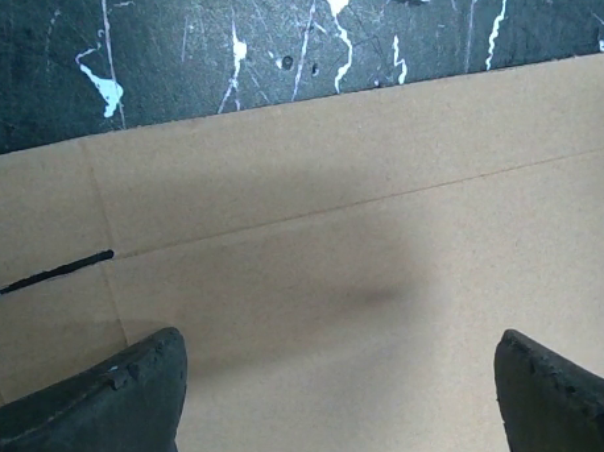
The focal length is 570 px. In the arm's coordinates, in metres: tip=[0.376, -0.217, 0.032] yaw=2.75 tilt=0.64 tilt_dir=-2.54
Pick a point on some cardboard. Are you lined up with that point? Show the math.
Cardboard: pixel (352, 262)
Spot straight below the gripper: (317, 311)
Offset right in the picture ≈ 0.011 m
Offset up in the picture ≈ 0.013 m
Picture right, in the arm's axes = (cos(yaw), sin(yaw)) = (cos(2.75), sin(2.75)) = (-0.924, 0.382)
Picture up, in the arm's axes = (-sin(yaw), cos(yaw)) = (-0.382, -0.924)
Move = offset right · picture right + offset up · picture up = 0.011 · (-0.924, 0.382) + 0.013 · (-0.382, -0.924) = (-0.015, -0.008) m
Goal = tip + move = (0.376, -0.217) + (-0.015, -0.008) = (0.361, -0.225) m
Distance to move = √((-0.015)² + (-0.008)²) = 0.017 m
Lined up (within 0.02 m)? 0.017 < 0.02, so yes
